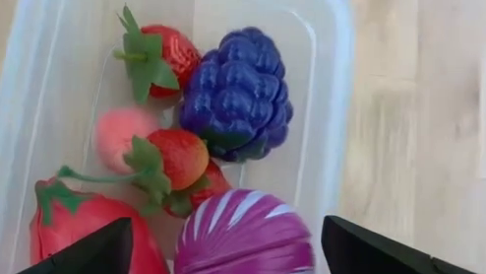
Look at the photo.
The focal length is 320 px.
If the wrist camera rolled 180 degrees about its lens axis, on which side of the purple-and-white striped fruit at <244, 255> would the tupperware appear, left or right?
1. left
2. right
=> 2
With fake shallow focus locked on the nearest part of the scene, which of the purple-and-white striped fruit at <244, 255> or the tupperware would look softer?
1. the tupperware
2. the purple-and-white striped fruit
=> 1
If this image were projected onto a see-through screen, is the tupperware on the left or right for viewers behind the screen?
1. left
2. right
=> 2
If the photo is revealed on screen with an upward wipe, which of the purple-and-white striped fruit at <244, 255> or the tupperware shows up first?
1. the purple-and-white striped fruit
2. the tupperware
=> 1
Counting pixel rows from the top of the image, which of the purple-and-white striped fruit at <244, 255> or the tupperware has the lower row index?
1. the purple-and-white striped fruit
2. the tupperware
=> 2
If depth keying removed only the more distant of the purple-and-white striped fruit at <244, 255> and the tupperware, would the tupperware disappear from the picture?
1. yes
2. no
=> 1
